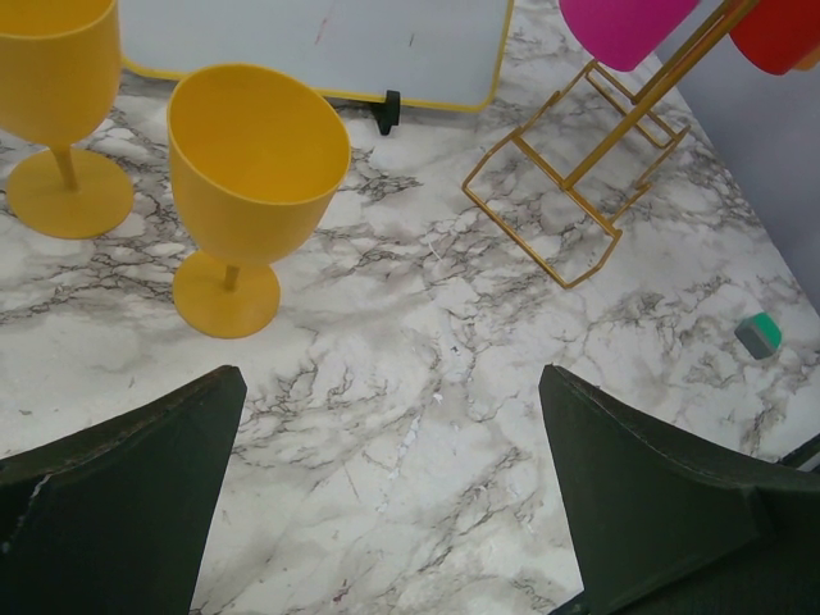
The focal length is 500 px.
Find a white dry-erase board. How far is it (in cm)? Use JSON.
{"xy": [431, 50], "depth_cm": 47.5}
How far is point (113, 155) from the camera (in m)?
0.37
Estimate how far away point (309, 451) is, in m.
0.34
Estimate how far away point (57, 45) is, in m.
0.21
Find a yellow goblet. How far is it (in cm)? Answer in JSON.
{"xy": [260, 146], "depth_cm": 27.9}
